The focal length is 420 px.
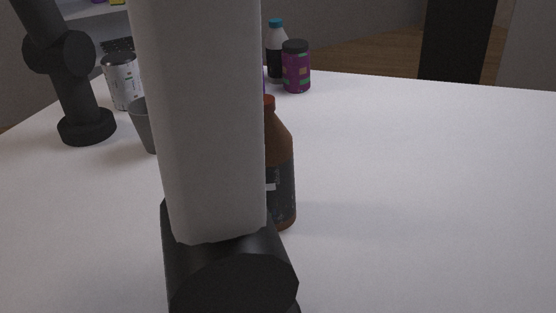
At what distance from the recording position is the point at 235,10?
0.725ft

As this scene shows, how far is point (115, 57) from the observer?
85.6 centimetres

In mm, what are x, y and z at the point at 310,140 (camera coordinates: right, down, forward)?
(59, -29, 754)

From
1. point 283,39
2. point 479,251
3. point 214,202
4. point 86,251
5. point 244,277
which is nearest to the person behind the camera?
point 214,202

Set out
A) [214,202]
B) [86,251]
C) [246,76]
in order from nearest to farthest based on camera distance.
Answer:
[246,76] → [214,202] → [86,251]

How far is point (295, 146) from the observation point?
743mm

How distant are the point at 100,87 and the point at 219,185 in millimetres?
853

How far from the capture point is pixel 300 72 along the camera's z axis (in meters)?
0.879

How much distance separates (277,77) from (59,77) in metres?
0.442

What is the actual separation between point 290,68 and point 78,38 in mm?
402

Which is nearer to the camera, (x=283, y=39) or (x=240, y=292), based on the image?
(x=240, y=292)

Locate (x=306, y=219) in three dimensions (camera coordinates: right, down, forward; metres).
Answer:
(0.041, 0.089, 0.587)

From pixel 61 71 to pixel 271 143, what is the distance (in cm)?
43.7

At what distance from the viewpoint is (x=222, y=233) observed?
298mm

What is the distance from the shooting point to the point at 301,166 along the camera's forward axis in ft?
2.266

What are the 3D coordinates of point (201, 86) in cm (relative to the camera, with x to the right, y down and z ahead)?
(-4.3, -4.0, 23.4)

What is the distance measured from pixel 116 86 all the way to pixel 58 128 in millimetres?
143

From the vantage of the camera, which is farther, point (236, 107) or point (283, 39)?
point (283, 39)

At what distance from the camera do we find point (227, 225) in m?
0.295

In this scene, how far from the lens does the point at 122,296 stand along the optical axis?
498 millimetres

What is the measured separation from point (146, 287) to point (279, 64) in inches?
22.89

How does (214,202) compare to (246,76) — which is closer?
(246,76)

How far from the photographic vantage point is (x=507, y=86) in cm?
202.9
